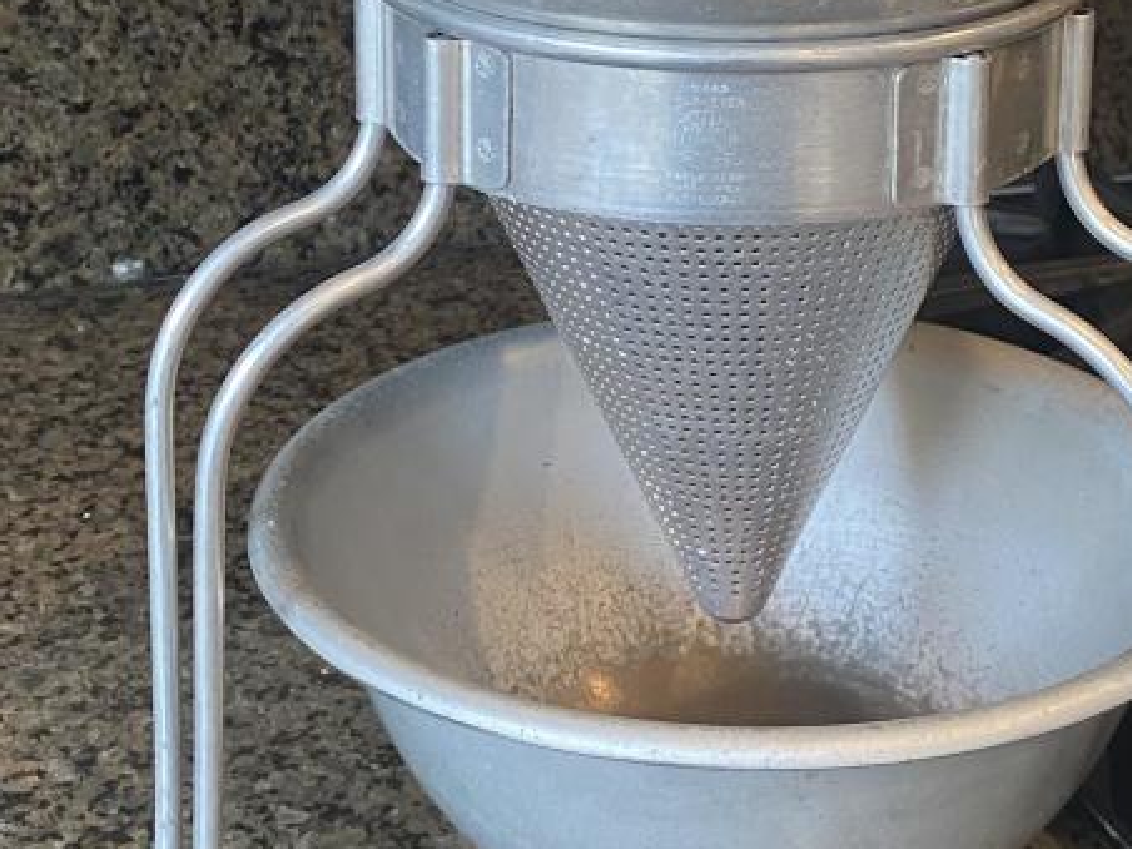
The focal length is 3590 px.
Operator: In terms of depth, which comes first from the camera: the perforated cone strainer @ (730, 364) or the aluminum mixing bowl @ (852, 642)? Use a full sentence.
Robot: Looking at the perforated cone strainer @ (730, 364) and the aluminum mixing bowl @ (852, 642), the camera sits closer to the perforated cone strainer.
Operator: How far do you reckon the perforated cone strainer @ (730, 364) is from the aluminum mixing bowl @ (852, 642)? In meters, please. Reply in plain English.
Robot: Straight-line distance, the perforated cone strainer @ (730, 364) to the aluminum mixing bowl @ (852, 642): 0.185 meters.
